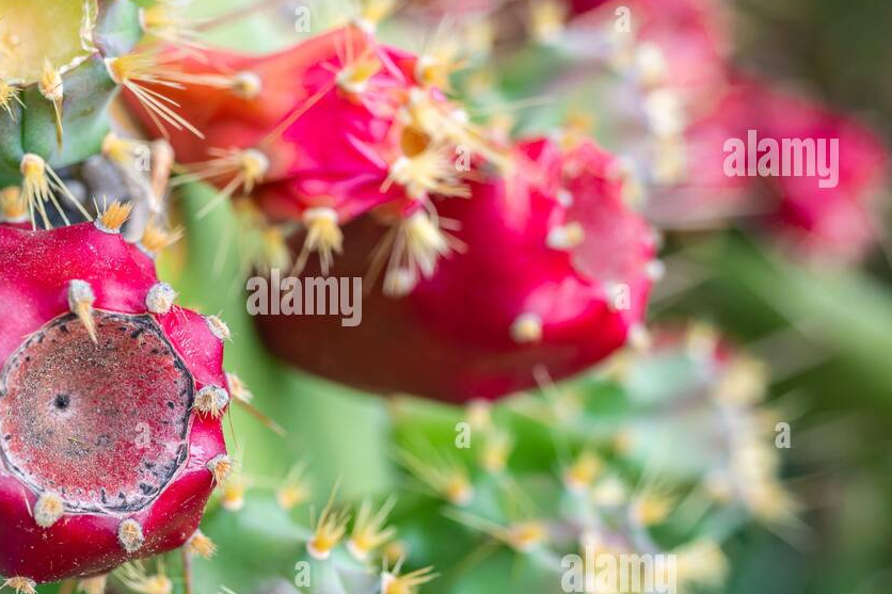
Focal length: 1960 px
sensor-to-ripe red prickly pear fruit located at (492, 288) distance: 10.0 in
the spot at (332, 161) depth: 9.4 in
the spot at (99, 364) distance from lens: 8.2 in
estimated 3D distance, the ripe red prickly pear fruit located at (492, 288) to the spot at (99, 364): 2.6 in
